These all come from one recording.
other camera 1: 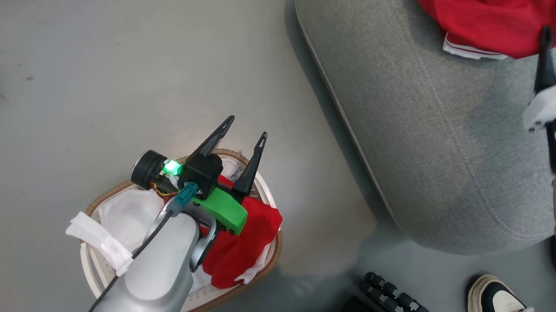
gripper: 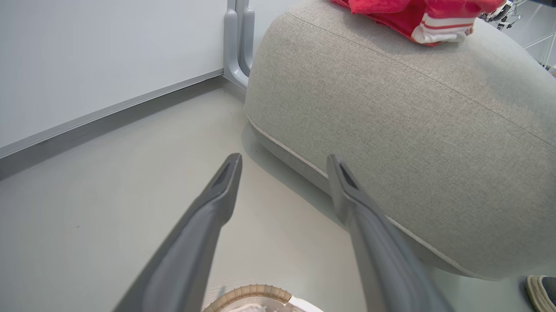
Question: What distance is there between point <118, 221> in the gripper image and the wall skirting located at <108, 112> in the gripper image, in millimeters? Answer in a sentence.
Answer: The vector from point <118, 221> in the gripper image to the wall skirting located at <108, 112> in the gripper image has a length of 231 mm.

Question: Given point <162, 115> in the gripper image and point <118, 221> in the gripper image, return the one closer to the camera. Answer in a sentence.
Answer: Out of point <162, 115> in the gripper image and point <118, 221> in the gripper image, closest to the camera is point <118, 221> in the gripper image.

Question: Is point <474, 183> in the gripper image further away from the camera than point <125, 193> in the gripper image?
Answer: no

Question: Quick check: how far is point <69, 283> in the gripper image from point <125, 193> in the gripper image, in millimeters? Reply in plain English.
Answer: Straight-line distance, point <69, 283> in the gripper image to point <125, 193> in the gripper image: 157 mm.

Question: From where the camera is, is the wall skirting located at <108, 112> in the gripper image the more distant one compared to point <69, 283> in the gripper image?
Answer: yes

